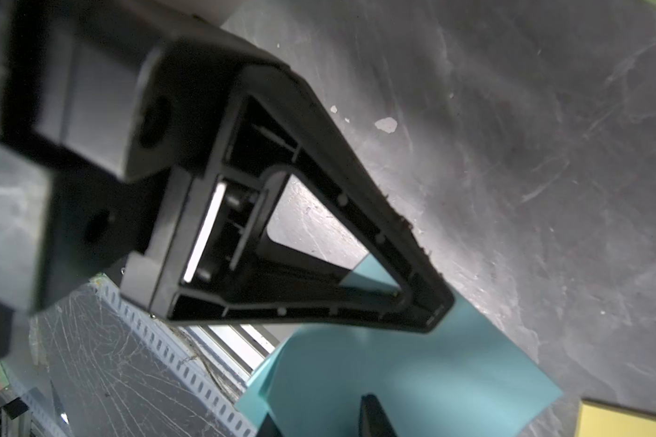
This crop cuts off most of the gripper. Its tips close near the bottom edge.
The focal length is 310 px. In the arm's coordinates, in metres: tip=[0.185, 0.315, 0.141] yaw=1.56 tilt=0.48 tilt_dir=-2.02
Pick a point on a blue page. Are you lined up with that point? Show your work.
Blue page: pixel (458, 386)
Spot straight below the gripper: (317, 413)
Error right in the picture ≈ 0.038 m
Error up in the picture ≈ 0.002 m
Picture right, in the arm's axes = (cos(yaw), sin(yaw)) = (cos(1.56), sin(1.56)) = (0.011, 1.000)
Picture up, in the arm's axes = (-sin(yaw), cos(yaw)) = (-1.000, 0.011)
Move = error right × picture right + error up × picture up = 0.038 × (0.011, 1.000) + 0.002 × (-1.000, 0.011) = (-0.002, 0.038) m
Goal = tip + move = (0.185, 0.315) + (-0.002, 0.038) = (0.183, 0.353) m
Length of the move = √((-0.002)² + 0.038²) = 0.038 m
Lined up (within 0.02 m)? 0.038 ≥ 0.02, so no
